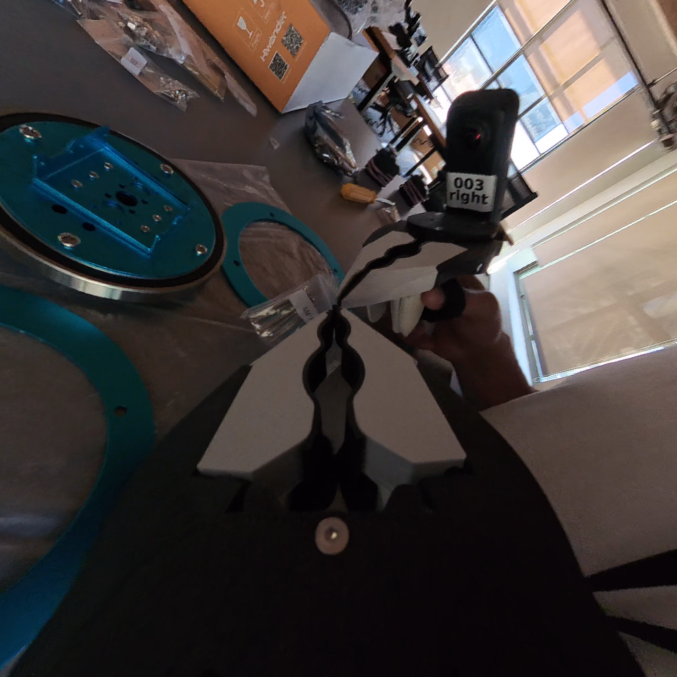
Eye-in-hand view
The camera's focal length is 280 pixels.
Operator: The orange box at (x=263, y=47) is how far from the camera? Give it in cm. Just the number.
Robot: 28.1
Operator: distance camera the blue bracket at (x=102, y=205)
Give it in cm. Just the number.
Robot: 12.2
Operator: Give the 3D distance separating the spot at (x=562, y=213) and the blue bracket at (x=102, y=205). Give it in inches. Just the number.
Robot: 254.2
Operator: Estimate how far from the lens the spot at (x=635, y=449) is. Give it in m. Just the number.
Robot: 0.177
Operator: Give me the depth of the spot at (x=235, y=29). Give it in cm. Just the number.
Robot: 27.7
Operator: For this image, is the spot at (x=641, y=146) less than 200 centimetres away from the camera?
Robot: no
